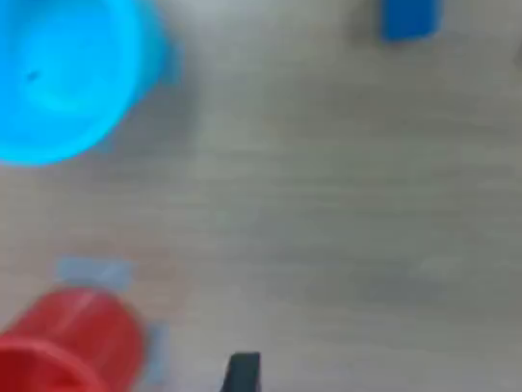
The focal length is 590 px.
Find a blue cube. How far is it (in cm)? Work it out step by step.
Location: (409, 2)
Endpoints: (381, 10), (440, 10)
Apparent size = 440 - 381 = 59 px
True size: about 2.8 cm
Depth = focal length * true size / apparent size = 590 * 2.8 / 59 = 28.0 cm
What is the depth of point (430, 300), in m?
0.357
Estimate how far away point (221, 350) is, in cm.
37.0
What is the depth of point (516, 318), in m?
0.358
